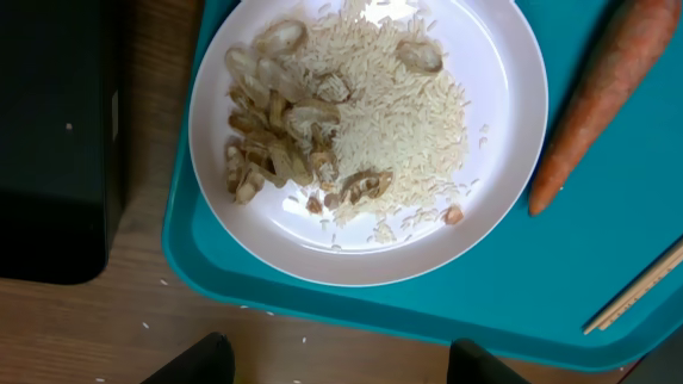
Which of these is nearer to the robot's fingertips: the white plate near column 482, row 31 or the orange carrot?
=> It's the white plate that's closer.
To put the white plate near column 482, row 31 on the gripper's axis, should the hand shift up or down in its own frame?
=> You'd move up.
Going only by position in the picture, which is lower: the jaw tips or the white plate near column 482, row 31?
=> The jaw tips are lower in the picture.
